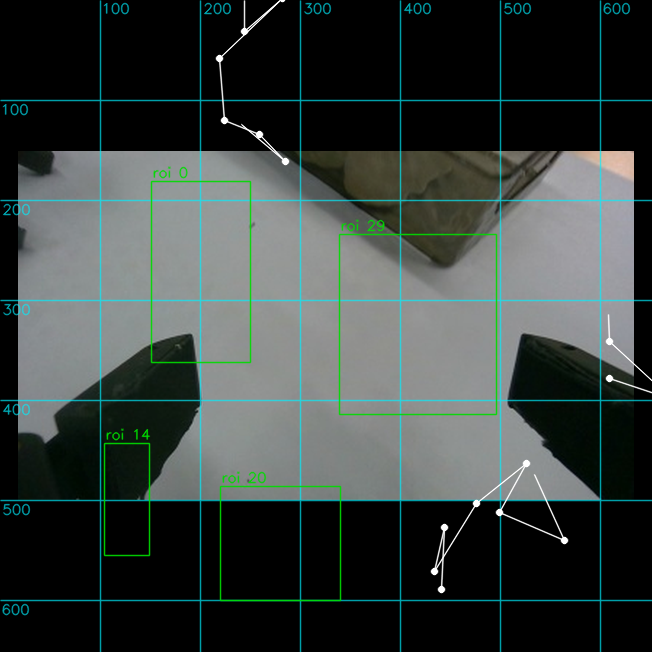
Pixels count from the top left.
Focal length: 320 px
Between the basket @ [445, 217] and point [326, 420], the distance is 5.6 inches.
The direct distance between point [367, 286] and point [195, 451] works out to 5.7 inches.
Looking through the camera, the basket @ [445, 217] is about 7.6 inches away.
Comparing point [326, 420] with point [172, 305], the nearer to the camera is point [326, 420].
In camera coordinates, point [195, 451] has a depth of 6.6 inches.
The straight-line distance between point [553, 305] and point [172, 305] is 10.1 inches.
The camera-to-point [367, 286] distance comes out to 8.6 inches.
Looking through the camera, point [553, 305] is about 8.5 inches away.
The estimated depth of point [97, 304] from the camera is 8.2 inches.
